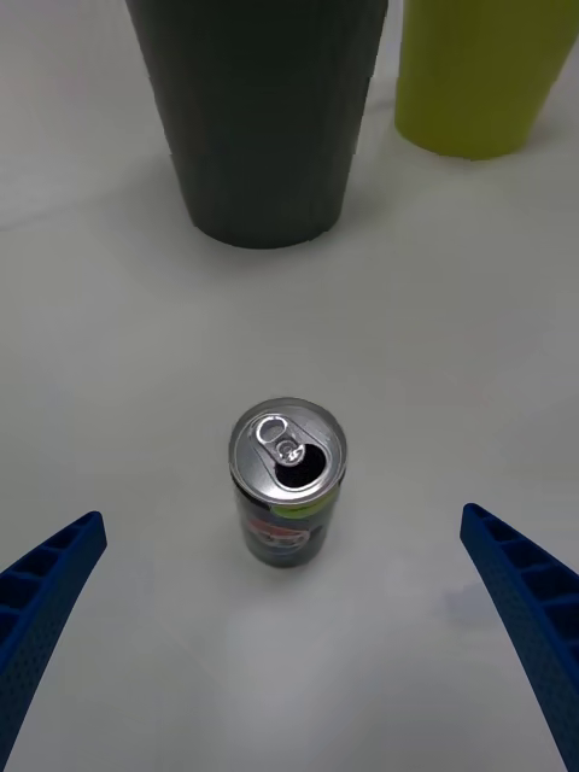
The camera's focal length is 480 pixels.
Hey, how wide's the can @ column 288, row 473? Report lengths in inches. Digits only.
1.8
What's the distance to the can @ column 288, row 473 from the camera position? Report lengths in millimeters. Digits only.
205
